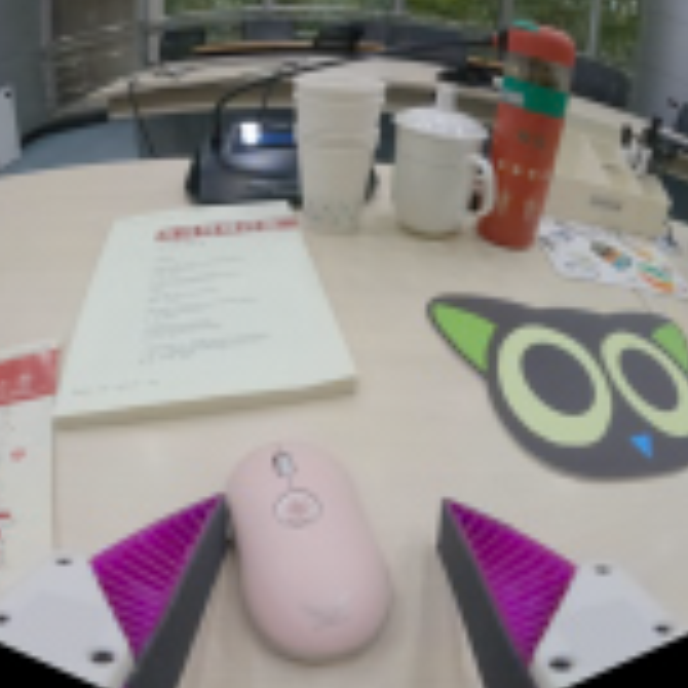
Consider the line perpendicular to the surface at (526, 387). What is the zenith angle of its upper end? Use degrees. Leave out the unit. 1
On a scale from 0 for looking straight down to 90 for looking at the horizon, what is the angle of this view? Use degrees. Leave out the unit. 49
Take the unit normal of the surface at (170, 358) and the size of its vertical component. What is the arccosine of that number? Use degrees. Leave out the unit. 1
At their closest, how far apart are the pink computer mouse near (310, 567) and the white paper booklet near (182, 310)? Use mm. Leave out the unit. 58
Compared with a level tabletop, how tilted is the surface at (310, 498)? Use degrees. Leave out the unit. 10
